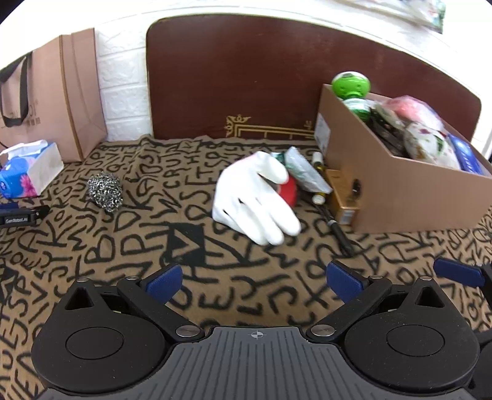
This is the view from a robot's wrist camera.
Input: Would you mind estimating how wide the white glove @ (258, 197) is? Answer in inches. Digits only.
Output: 3.2
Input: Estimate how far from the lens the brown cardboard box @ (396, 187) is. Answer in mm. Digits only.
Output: 219
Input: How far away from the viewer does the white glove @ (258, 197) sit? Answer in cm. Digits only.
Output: 25.7
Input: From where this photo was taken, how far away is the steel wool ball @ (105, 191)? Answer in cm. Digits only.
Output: 24.4
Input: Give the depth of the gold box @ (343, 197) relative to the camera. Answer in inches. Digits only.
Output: 11.0
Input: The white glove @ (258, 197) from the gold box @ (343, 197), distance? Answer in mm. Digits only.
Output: 112
